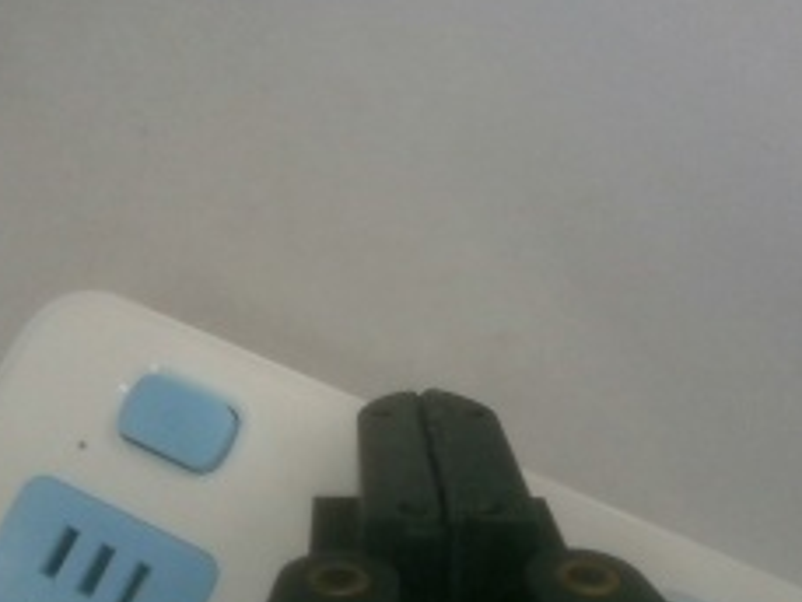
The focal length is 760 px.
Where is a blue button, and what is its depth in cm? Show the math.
Location: (180, 421)
Edges: (132, 396), (229, 445)
Span in pixels = √((229 − 132)² + (445 − 396)²) = 109 px
True span ≈ 1.8 cm
Distance = focal length × true span ÷ span in pixels = 760 × 1.8 ÷ 109 = 12.6 cm
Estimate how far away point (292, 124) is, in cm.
17.1
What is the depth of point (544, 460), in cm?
14.7
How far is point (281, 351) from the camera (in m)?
0.155
